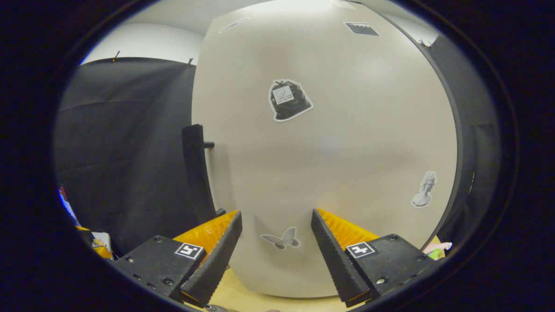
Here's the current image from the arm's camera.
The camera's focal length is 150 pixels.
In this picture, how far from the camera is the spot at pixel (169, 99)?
In this image, the depth of the spot at pixel (169, 99) is roughly 0.666 m.
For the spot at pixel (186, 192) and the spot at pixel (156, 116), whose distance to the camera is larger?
Between the spot at pixel (186, 192) and the spot at pixel (156, 116), the greater distance from the camera belongs to the spot at pixel (156, 116).
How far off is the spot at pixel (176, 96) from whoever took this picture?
In camera coordinates, the spot at pixel (176, 96) has a depth of 0.678 m.
